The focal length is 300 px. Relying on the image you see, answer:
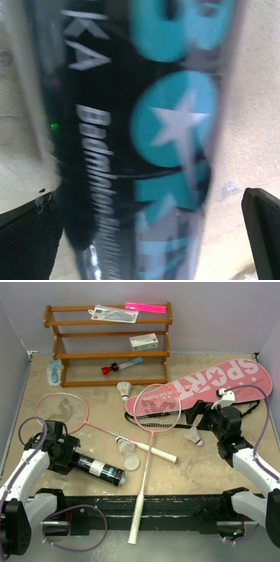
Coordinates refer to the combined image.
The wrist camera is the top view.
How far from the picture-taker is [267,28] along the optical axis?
0.439ft

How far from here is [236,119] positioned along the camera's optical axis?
16.3 cm

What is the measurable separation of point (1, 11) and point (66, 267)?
167mm

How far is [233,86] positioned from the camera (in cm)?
15.0

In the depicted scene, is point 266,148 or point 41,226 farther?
point 266,148

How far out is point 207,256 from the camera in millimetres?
245

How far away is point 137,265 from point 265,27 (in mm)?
120

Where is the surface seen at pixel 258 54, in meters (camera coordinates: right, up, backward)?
(0.058, 0.042, -0.141)

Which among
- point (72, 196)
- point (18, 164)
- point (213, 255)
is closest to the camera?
point (72, 196)

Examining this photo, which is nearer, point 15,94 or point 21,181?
point 15,94

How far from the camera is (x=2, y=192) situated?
0.162 meters

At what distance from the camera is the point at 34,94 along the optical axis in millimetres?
134

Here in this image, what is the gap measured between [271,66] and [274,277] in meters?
0.100

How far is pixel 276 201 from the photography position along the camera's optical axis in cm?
11.9

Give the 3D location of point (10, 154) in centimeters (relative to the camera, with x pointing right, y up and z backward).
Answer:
(-6.1, -0.7, -14.9)

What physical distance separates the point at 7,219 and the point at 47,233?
0.029m

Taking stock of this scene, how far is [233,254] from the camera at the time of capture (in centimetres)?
25.3

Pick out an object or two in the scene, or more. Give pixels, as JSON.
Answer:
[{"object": "black tube", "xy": [136, 112]}]
